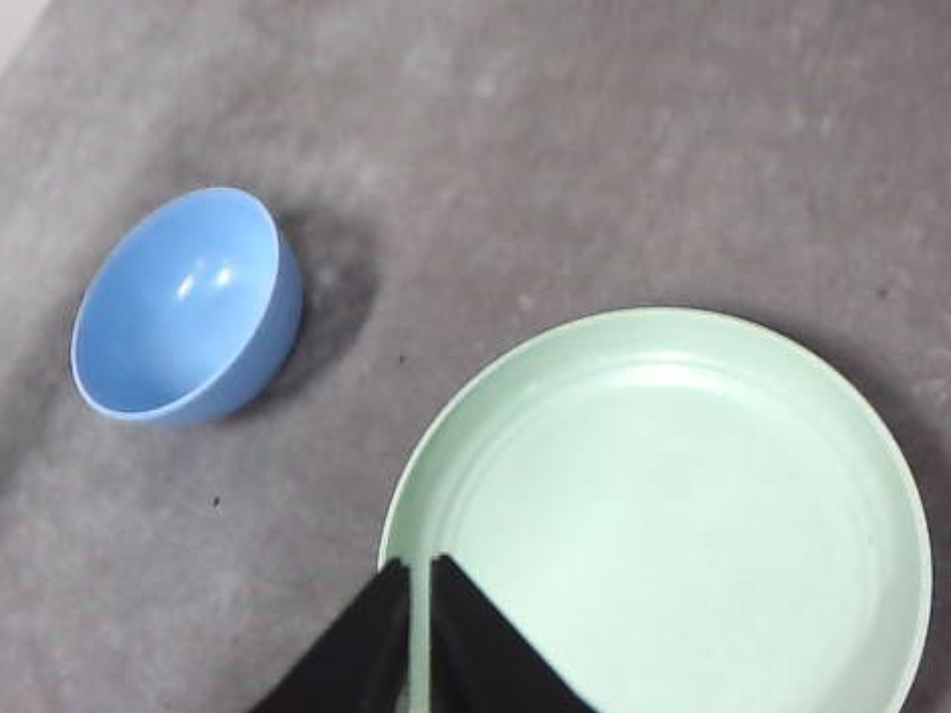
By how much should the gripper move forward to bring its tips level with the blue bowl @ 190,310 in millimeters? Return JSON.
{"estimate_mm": 398}
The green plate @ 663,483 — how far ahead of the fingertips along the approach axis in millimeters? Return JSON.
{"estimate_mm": 212}
